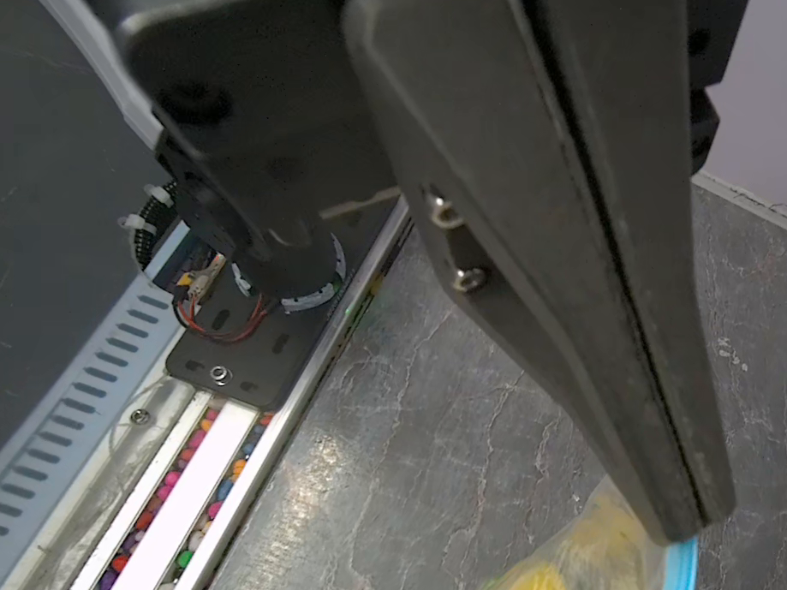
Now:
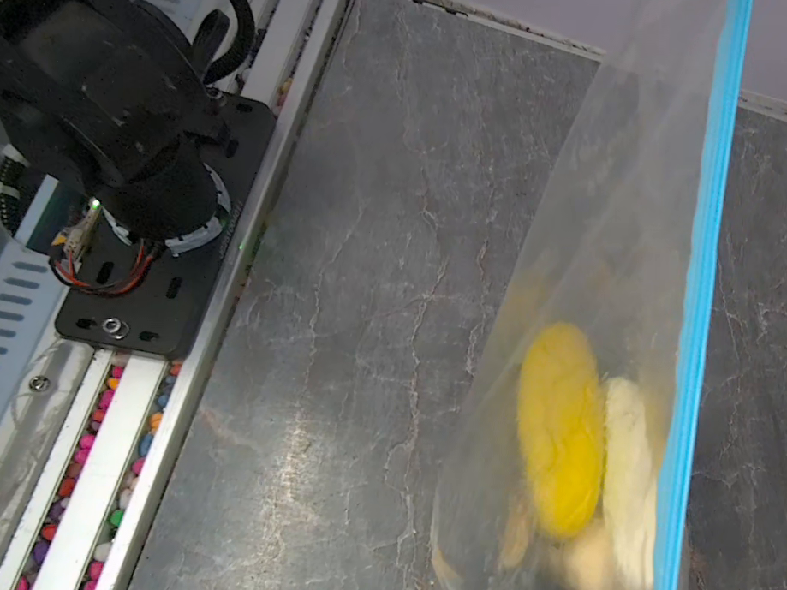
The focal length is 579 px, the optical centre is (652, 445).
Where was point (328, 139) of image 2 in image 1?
[443, 221]
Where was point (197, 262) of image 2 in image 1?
[305, 322]
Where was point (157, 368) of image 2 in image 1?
[249, 417]
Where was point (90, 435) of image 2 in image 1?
[175, 472]
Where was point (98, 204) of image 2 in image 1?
[226, 252]
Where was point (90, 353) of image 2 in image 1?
[191, 393]
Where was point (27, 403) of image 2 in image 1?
[125, 433]
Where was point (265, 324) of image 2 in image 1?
[356, 391]
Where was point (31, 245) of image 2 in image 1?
[157, 281]
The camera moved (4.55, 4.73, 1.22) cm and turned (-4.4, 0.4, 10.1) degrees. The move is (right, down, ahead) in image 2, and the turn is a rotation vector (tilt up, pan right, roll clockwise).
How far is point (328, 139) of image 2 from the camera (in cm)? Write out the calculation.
Match in image 1: (443, 221)
Lens distortion: small, but non-square pixels can throw off triangulation
Depth: about 44.8 cm
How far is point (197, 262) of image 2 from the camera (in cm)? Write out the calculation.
Match in image 1: (305, 322)
Lens distortion: small, but non-square pixels can throw off triangulation
Depth: about 39.0 cm
